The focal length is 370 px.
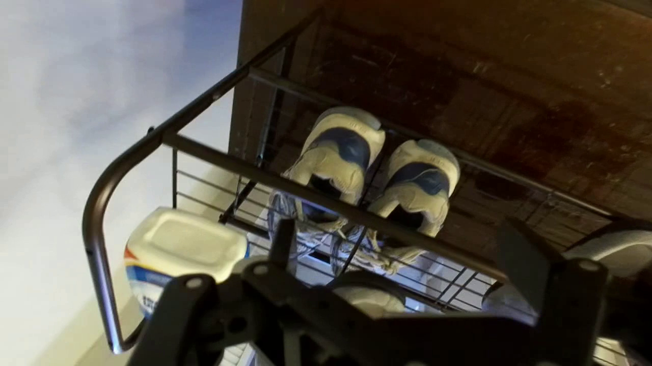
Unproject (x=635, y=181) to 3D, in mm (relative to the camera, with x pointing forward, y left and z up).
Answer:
(559, -459, 6)

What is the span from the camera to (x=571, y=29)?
467mm

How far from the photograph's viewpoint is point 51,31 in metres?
0.564

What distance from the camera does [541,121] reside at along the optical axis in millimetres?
545

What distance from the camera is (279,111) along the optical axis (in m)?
0.654

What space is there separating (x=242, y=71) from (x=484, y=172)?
1.383ft

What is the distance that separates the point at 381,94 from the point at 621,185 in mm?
391

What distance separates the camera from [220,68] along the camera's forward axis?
1.108 metres

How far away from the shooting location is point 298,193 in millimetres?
369

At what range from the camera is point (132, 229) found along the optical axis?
1029 mm

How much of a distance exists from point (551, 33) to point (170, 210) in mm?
503

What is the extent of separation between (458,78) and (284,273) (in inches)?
19.97

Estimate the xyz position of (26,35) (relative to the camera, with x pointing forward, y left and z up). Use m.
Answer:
(0.530, 0.427, 0.213)

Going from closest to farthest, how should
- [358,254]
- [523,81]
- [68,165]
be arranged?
[358,254] → [523,81] → [68,165]

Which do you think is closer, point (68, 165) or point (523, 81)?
point (523, 81)

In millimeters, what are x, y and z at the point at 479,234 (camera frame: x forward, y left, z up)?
(704, -285, -93)

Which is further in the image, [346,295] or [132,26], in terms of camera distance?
[132,26]

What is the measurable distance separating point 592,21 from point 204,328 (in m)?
0.558

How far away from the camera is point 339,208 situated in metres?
0.371

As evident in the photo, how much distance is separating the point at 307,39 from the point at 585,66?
382 mm

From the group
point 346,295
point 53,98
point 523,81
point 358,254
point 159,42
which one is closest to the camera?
point 346,295

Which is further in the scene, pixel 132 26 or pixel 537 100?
pixel 132 26

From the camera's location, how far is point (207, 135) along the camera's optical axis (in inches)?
47.19
